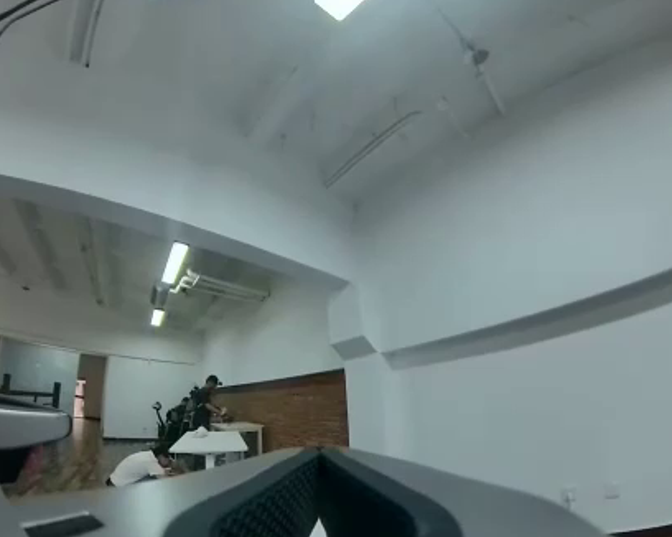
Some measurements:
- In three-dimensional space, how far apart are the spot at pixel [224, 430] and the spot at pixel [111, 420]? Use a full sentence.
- As the crow flies, the spot at pixel [224, 430] to the spot at pixel [111, 420] is 395 cm.
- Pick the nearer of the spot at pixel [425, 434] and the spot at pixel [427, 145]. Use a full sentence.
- Weighing the spot at pixel [425, 434] against the spot at pixel [427, 145] for camera distance, the nearer is the spot at pixel [425, 434].
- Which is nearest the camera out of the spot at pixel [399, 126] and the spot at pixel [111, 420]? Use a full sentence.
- Of the spot at pixel [399, 126] and the spot at pixel [111, 420], the one in front from the camera's view is the spot at pixel [399, 126].
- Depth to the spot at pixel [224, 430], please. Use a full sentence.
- The spot at pixel [224, 430] has a depth from the camera of 269 cm.
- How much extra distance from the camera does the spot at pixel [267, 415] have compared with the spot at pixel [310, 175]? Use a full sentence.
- Subtracting the depth of the spot at pixel [310, 175] from that of the spot at pixel [267, 415] gives 68 cm.
